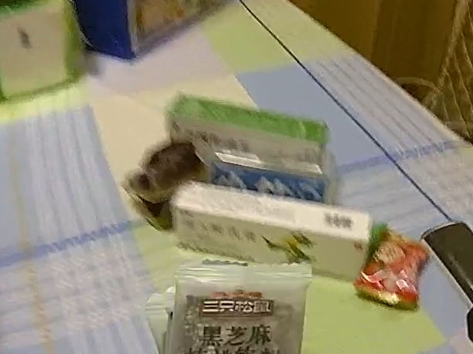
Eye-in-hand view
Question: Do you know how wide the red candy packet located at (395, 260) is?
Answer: 3.5 centimetres

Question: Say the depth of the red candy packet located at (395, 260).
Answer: 36.6 centimetres

